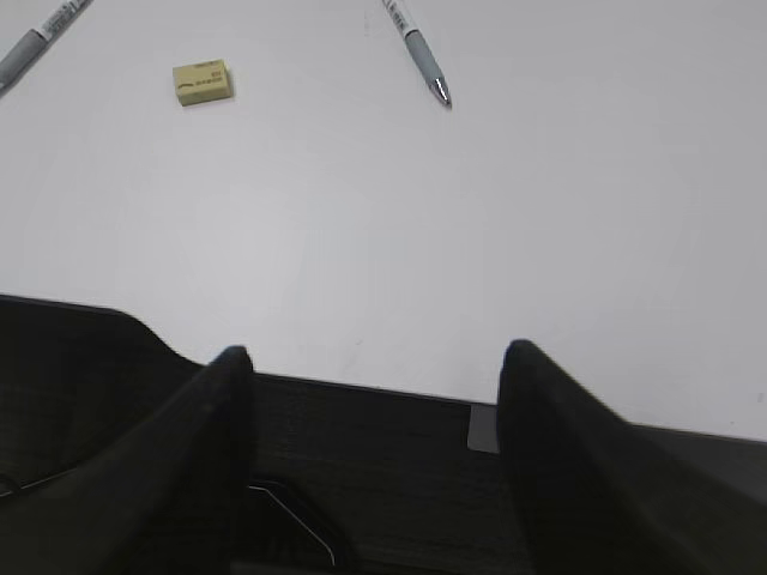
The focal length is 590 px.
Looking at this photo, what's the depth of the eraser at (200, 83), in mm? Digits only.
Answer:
362
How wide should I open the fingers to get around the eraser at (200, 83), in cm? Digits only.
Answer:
3
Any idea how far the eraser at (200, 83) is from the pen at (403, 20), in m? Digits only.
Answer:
0.13
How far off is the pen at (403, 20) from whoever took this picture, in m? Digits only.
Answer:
0.38
